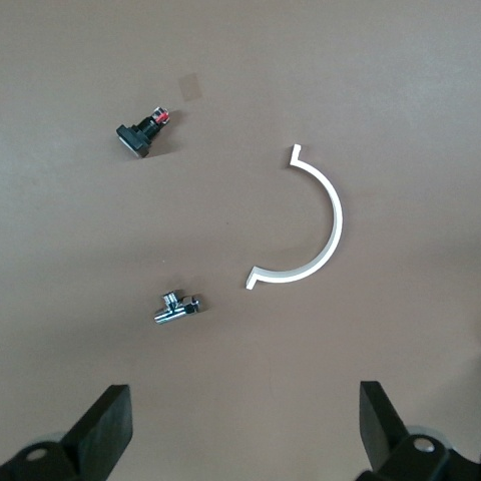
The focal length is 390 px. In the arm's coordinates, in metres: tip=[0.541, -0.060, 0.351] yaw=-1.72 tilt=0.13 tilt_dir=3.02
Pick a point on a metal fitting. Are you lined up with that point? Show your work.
Metal fitting: at (175, 310)
Where the gripper would land: (262, 233)
Offset right in the picture ~ -0.119 m
Offset up in the picture ~ -0.099 m
Picture right, in the arm's axes = (cos(yaw), sin(yaw)) = (cos(-1.72), sin(-1.72)) = (-0.149, -0.989)
Picture up, in the arm's axes = (-sin(yaw), cos(yaw)) = (0.989, -0.149)
Move = offset right * picture right + offset up * picture up = -0.119 * (-0.149, -0.989) + (-0.099) * (0.989, -0.149) = (-0.080, 0.132) m
Goal = tip + move = (0.541, -0.060) + (-0.080, 0.132) = (0.461, 0.072) m
Distance to move = sqrt((-0.080)**2 + 0.132**2) = 0.154 m
Lined up (within 0.02 m)? 0.154 >= 0.02, so no
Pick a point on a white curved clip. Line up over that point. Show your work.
White curved clip: at (259, 275)
Where the gripper would land: (262, 233)
Offset right in the picture ~ -0.006 m
Offset up in the picture ~ -0.052 m
Picture right, in the arm's axes = (cos(yaw), sin(yaw)) = (cos(-1.72), sin(-1.72)) = (-0.149, -0.989)
Picture up, in the arm's axes = (-sin(yaw), cos(yaw)) = (0.989, -0.149)
Move = offset right * picture right + offset up * picture up = -0.006 * (-0.149, -0.989) + (-0.052) * (0.989, -0.149) = (-0.051, 0.014) m
Goal = tip + move = (0.541, -0.060) + (-0.051, 0.014) = (0.490, -0.046) m
Distance to move = sqrt((-0.051)**2 + 0.014**2) = 0.053 m
Already lined up (within 0.02 m)? 0.053 >= 0.02, so no
